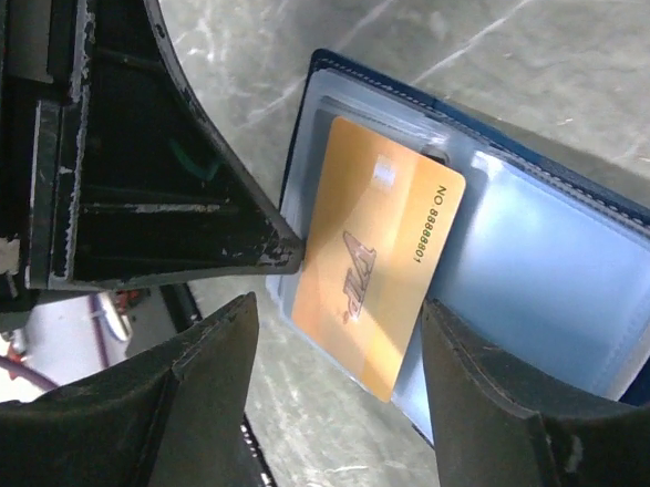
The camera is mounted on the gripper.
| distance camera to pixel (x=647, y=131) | 4 inches |
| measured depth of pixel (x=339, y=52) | 7 inches |
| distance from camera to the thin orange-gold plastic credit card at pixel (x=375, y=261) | 6 inches |
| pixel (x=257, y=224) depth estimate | 6 inches |
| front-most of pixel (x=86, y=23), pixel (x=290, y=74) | pixel (x=86, y=23) |
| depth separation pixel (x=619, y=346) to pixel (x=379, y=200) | 2 inches |
